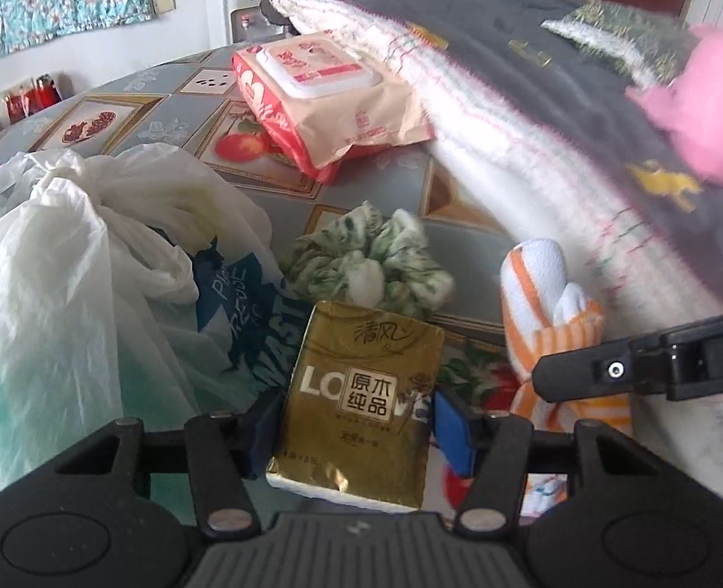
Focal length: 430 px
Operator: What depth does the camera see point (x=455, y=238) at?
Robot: roughly 10 inches
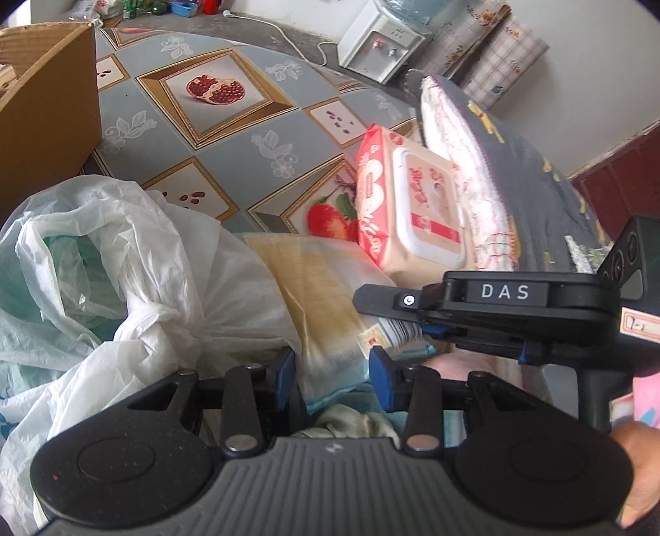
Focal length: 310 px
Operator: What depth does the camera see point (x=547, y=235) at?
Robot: roughly 15 inches
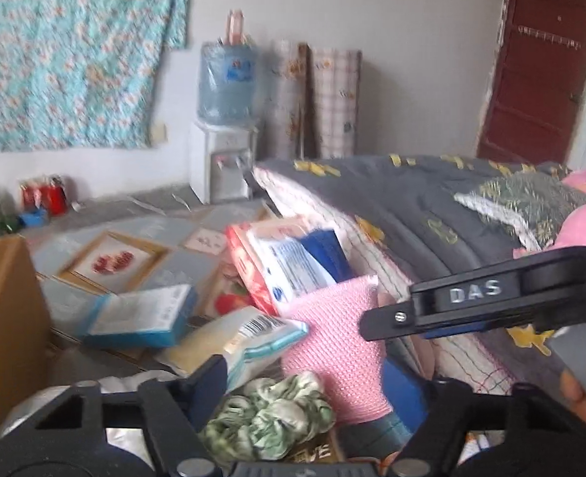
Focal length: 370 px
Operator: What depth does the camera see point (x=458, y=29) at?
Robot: roughly 76 inches
